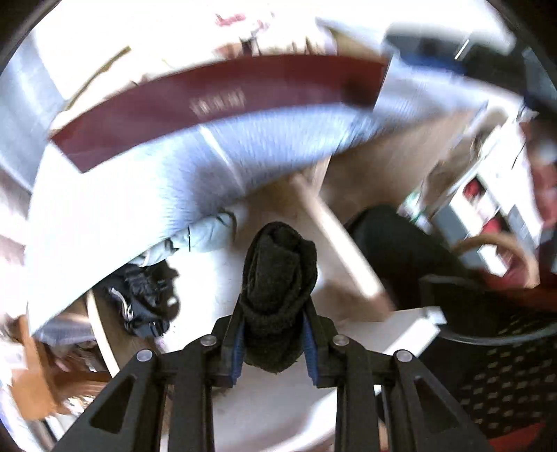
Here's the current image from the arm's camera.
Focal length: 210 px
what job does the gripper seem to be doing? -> it looks like it's putting folded or rolled clothing into a drawer, or taking it out.
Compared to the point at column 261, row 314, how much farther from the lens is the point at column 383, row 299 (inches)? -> 4.2
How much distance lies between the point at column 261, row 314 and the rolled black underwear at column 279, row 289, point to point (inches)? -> 0.6
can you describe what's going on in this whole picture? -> a gripper with black jaws is holding a bundled piece of dark cloth over an open, light-coloured drawer. a couple of other small bits of fabric, one black and one pale, are already in the drawer. above it is a surface covered in bluish-grey cloth with a dark red box on top, and the right side is a blurry, cluttered background.
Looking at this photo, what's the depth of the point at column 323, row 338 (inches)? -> 3.2
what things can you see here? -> a black gripper, a dark bundle of cloth, an open drawer with a black and a pale piece of fabric in it, a bluish-grey cloth, a dark red box and some blurry clutter.
